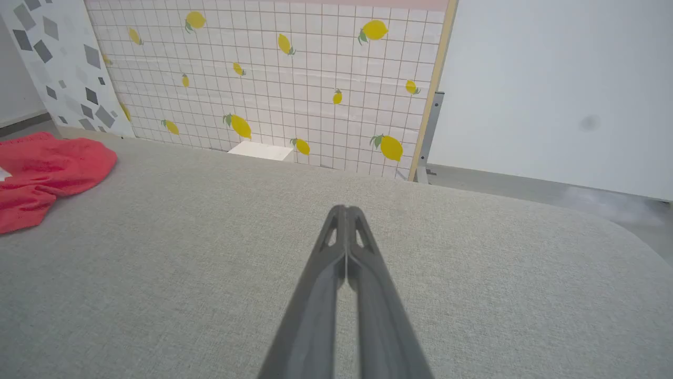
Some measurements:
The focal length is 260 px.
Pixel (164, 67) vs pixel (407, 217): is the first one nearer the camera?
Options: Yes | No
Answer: No
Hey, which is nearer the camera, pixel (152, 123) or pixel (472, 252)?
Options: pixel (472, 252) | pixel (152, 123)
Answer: pixel (472, 252)
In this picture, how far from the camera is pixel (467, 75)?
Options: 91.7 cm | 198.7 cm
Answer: 91.7 cm
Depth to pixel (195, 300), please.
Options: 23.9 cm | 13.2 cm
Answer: 23.9 cm
